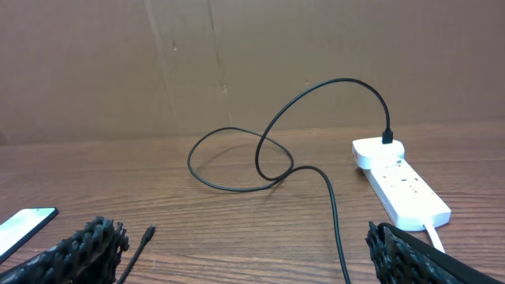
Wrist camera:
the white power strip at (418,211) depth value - 12.0 inches
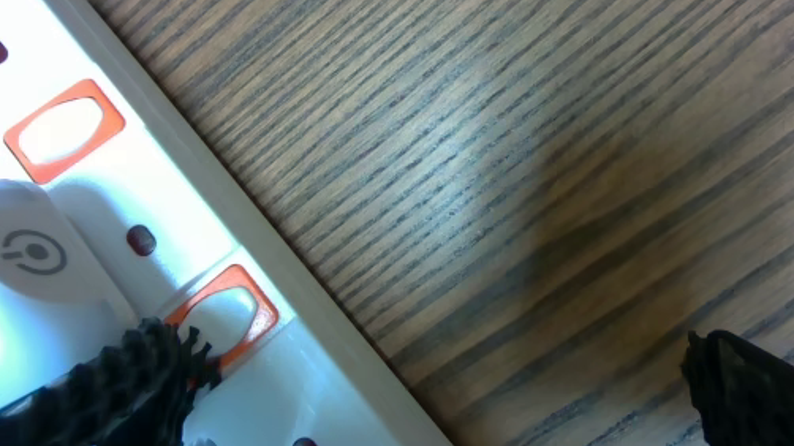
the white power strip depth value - 4.4 inches
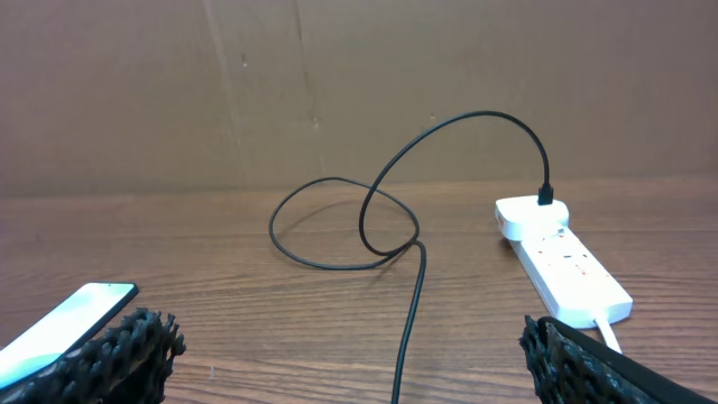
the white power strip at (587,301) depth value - 12.1 inches
